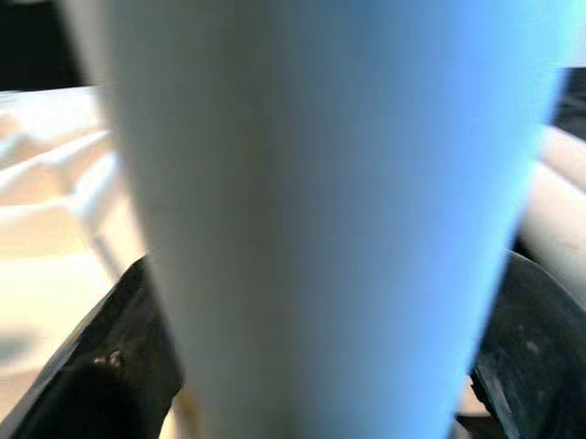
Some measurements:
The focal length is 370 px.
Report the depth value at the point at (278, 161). 0.046 meters
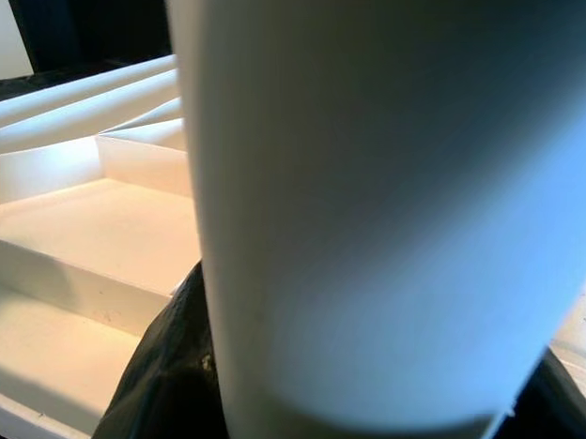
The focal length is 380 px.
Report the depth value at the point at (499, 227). 0.048 meters
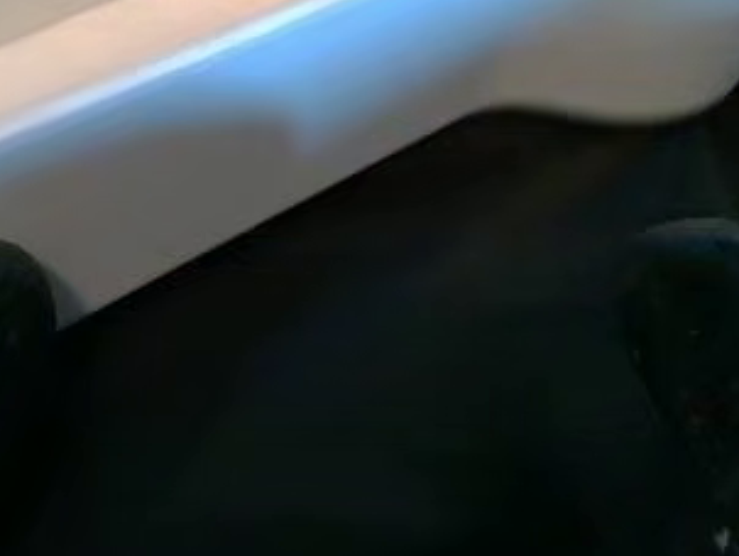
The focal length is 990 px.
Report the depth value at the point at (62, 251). 0.095 meters
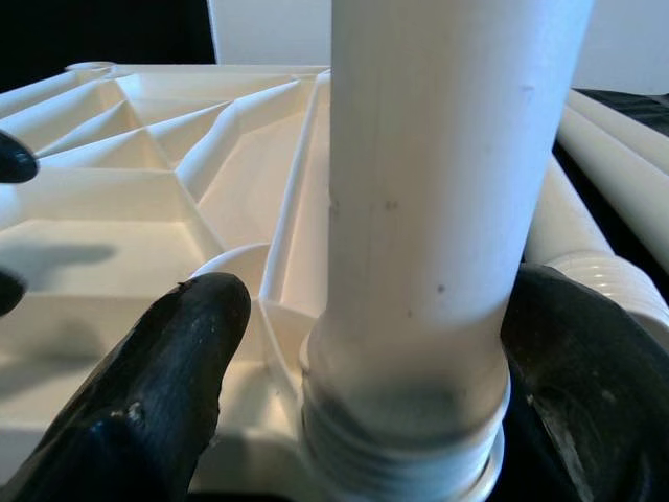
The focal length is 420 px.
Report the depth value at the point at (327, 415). 0.089 meters
